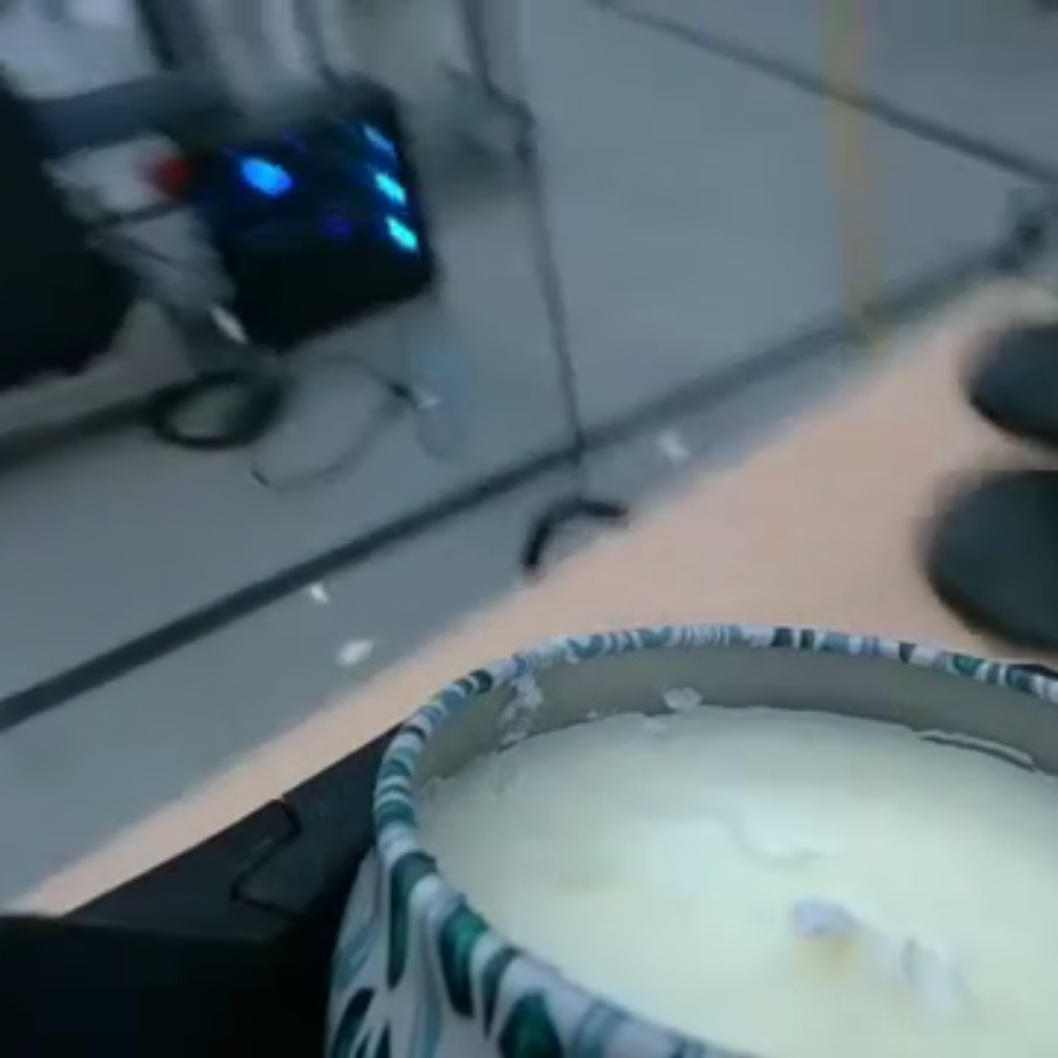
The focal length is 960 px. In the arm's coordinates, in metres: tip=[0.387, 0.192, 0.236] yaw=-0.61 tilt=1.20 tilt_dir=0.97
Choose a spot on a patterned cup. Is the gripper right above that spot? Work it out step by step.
Patterned cup: pixel (407, 980)
Spot straight below the gripper: (748, 704)
Error right in the image ≈ -0.025 m
Error up in the image ≈ -0.042 m
Image right, in the arm's axes = (cos(yaw), sin(yaw)) = (cos(-0.61), sin(-0.61)) = (0.820, -0.573)
Image up, in the arm's axes = (-sin(yaw), cos(yaw)) = (0.573, 0.820)
Move = error right · image right + error up · image up = -0.025 · (0.820, -0.573) + (-0.042) · (0.573, 0.820) = (-0.045, -0.020) m
New position = tip + move = (0.387, 0.192) + (-0.045, -0.020) = (0.342, 0.172) m
Length of the move = √((-0.045)² + (-0.020)²) = 0.049 m
Lined up (within 0.02 m)? 0.049 ≥ 0.02, so no
